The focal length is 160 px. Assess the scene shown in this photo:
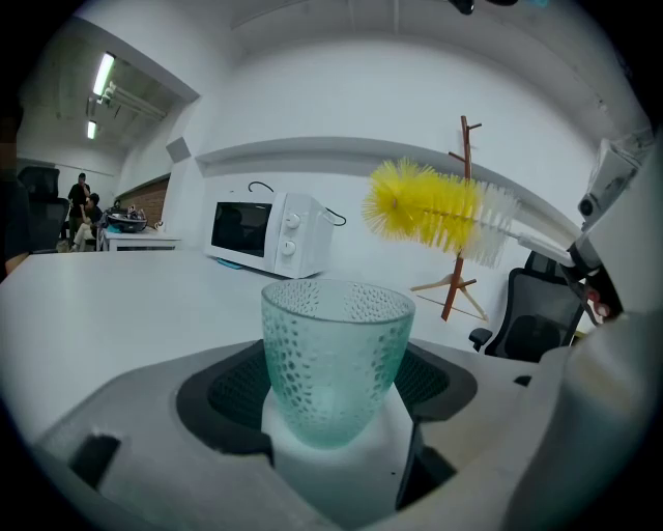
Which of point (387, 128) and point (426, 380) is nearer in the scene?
point (426, 380)

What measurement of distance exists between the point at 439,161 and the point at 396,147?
0.26 meters

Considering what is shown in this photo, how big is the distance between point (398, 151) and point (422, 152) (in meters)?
0.13

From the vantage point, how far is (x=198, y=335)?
0.464ft

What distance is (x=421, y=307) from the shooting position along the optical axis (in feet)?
1.38

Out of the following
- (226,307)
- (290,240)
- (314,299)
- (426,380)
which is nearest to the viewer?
(426,380)

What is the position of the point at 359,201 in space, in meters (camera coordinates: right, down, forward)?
(0.162, -0.363, 0.859)

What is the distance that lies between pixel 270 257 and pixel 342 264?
525 millimetres

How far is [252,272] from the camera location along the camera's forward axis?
0.47 metres

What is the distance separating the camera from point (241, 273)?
1.425 ft

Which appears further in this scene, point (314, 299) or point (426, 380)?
point (314, 299)

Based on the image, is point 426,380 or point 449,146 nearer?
point 426,380

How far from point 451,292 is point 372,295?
703mm

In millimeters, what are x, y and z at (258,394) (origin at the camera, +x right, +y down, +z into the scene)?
(-38, 67, 62)

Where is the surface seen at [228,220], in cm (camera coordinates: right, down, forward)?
(-36.4, -15.5, 48.1)

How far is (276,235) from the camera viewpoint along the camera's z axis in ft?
1.37

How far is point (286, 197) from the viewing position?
41.4 centimetres

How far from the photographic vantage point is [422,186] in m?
0.10

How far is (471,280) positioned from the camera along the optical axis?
0.56 metres

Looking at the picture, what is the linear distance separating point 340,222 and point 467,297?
0.76m

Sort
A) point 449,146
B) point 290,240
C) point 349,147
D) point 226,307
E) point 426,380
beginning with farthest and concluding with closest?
point 349,147 > point 449,146 > point 290,240 > point 226,307 > point 426,380

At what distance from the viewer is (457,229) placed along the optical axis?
86 mm

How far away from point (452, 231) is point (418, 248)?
32.08 inches
